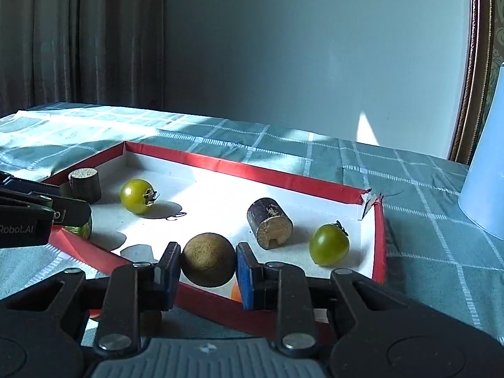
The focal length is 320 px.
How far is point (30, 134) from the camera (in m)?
0.526
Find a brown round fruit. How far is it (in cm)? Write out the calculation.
Position in the image: (209, 255)
Edges: (208, 233), (208, 287)
Apparent span = 287 - 233 = 54 px
Physical span: about 2.4 cm
Distance from the camera = focal length * physical span / apparent span = 320 * 2.4 / 54 = 14.2 cm
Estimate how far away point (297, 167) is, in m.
0.443
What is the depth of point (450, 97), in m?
0.753
